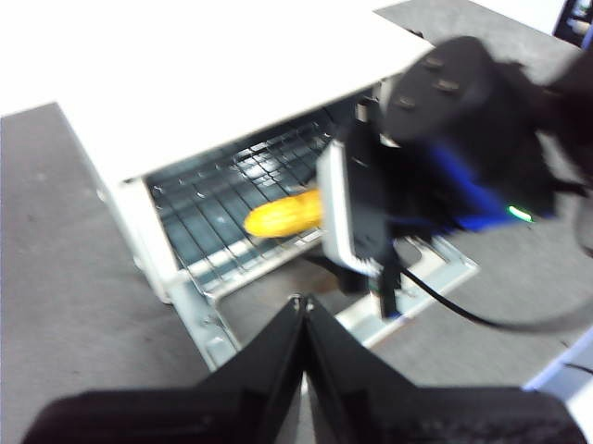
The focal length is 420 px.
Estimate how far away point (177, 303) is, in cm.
43.8
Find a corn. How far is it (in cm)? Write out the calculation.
Location: (283, 214)
Opposite edges: (278, 199), (290, 235)
Size in the image = √((290 − 278)² + (235 − 199)²) = 38 px
Real size ≈ 3.9 cm
Distance = focal length × real size / size in the image = 420 × 3.9 / 38 = 43.1 cm
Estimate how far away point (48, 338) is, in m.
0.443
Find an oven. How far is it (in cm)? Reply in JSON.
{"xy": [232, 75], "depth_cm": 39.9}
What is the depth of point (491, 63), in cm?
19.8
